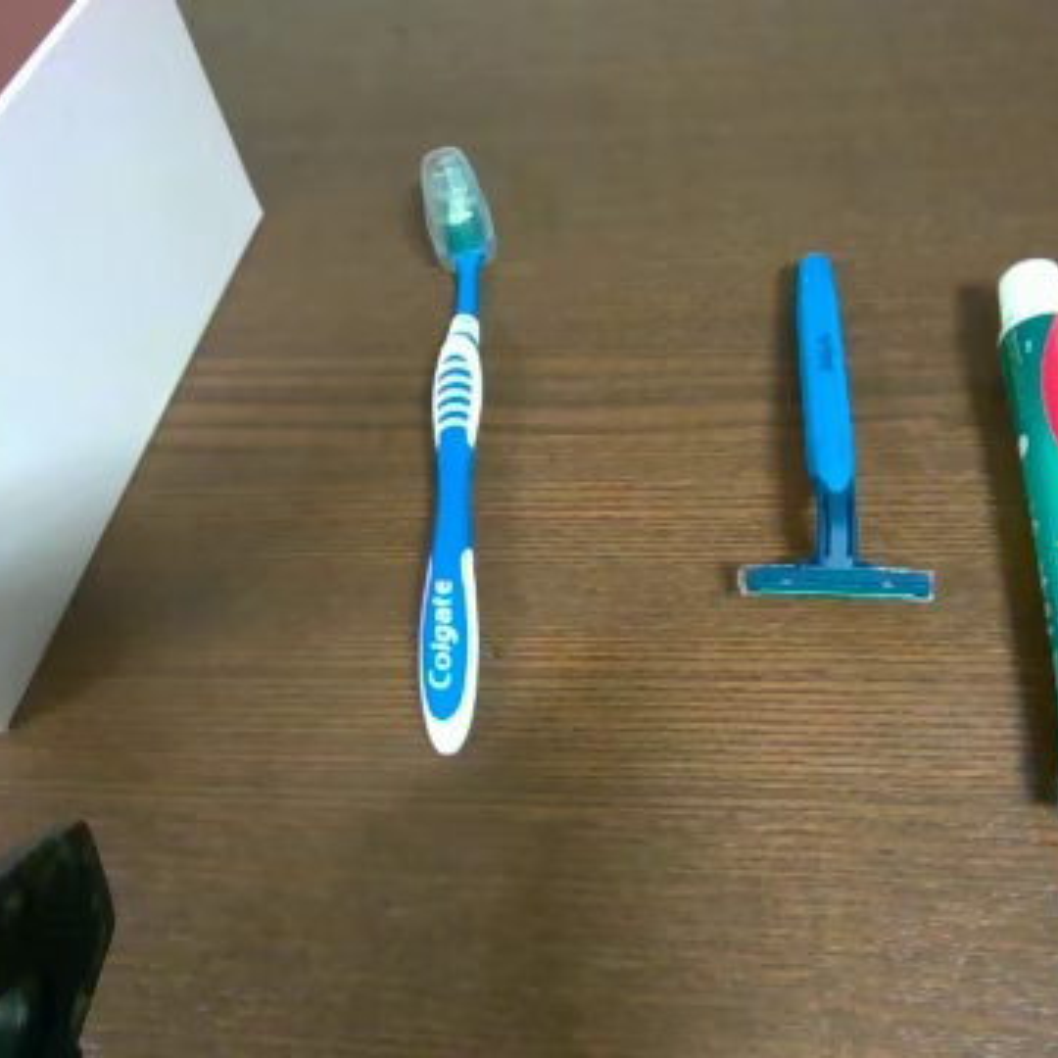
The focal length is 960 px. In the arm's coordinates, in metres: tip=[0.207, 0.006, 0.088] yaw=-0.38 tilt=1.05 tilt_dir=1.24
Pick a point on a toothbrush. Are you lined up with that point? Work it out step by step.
Toothbrush: pixel (459, 218)
Where the gripper would land, going straight down: (610, 1026)
Gap right in the image ≈ -0.041 m
Gap up in the image ≈ 0.215 m
Image right, in the arm's axes = (cos(yaw), sin(yaw)) = (cos(-0.38), sin(-0.38)) = (0.929, -0.371)
Image up, in the arm's axes = (-sin(yaw), cos(yaw)) = (0.371, 0.929)
Move = gap right · image right + gap up · image up = -0.041 · (0.929, -0.371) + 0.215 · (0.371, 0.929) = (0.042, 0.215) m
Target = tip + move = (0.207, 0.006) + (0.042, 0.215) = (0.249, 0.221) m
Length of the move = √(0.042² + 0.215²) = 0.219 m
Lined up (within 0.02 m)? 0.219 ≥ 0.02, so no
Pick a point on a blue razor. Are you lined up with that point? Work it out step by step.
Blue razor: pixel (844, 577)
Where the gripper would land, going straight down: (610, 1026)
Gap right in the image ≈ 0.056 m
Gap up in the image ≈ 0.090 m
Image right, in the arm's axes = (cos(yaw), sin(yaw)) = (cos(-0.38), sin(-0.38)) = (0.929, -0.371)
Image up, in the arm's axes = (-sin(yaw), cos(yaw)) = (0.371, 0.929)
Move = gap right · image right + gap up · image up = 0.056 · (0.929, -0.371) + 0.090 · (0.371, 0.929) = (0.085, 0.063) m
Target = tip + move = (0.207, 0.006) + (0.085, 0.063) = (0.292, 0.069) m
Length of the move = √(0.085² + 0.063²) = 0.106 m
Lined up (within 0.02 m)? 0.106 ≥ 0.02, so no
